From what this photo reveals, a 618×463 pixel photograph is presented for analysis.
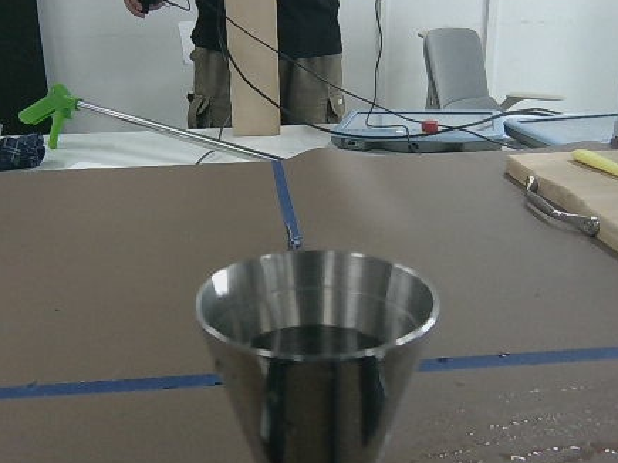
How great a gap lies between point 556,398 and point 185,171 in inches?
17.86

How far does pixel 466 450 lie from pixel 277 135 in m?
1.068

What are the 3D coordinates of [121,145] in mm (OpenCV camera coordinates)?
(-354, -162, 1235)

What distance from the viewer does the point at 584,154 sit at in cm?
58.8

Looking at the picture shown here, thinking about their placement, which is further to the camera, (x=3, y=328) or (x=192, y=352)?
(x=3, y=328)

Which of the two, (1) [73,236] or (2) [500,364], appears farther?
(1) [73,236]

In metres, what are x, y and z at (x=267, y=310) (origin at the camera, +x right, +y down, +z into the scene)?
(-0.009, 0.018, 0.150)

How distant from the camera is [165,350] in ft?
1.116

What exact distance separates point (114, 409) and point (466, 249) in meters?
0.264

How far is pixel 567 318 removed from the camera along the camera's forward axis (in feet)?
1.193

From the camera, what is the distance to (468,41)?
2.256m

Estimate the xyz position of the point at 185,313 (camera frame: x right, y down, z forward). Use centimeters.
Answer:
(-7.1, 4.7, 37.8)

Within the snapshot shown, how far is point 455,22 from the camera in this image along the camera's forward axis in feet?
8.308

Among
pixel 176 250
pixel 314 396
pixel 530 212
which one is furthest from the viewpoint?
pixel 530 212

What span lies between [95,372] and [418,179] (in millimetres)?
381

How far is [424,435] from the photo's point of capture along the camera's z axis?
10.79 inches

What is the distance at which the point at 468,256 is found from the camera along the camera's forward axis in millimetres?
448

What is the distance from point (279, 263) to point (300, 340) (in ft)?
0.059

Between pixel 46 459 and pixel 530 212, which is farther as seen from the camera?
pixel 530 212

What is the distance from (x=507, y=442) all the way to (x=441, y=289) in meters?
0.141

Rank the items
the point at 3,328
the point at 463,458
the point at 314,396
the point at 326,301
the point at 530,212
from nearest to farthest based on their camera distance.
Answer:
the point at 314,396
the point at 326,301
the point at 463,458
the point at 3,328
the point at 530,212

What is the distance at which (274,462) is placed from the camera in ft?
0.444

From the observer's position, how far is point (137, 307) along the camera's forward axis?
38.5cm
